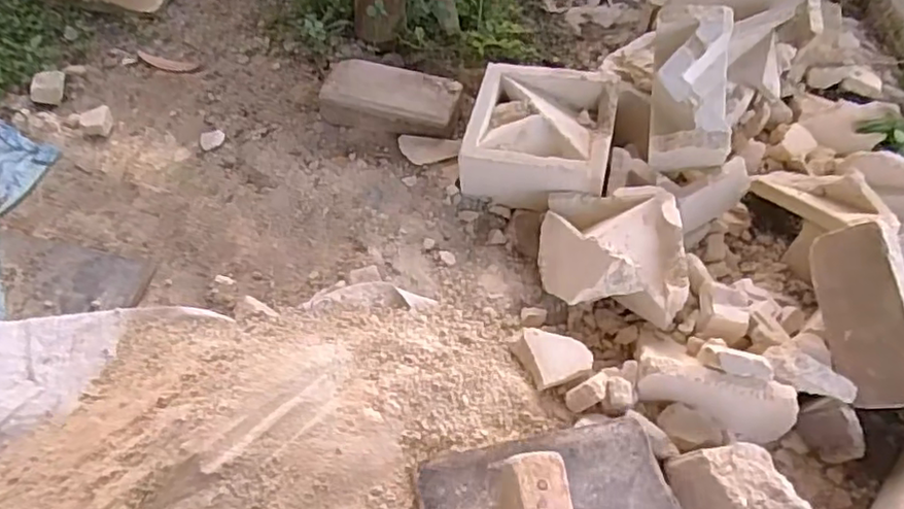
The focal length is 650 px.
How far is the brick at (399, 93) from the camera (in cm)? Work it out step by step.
Edges: (319, 90), (457, 117)
True size ≈ 22.3 cm
Size in the image = sqrt((457 - 319)^2 + (117 - 90)^2) = 141 px
Depth = focal length * true size / size in the image = 650 * 22.3 / 141 = 102.8 cm
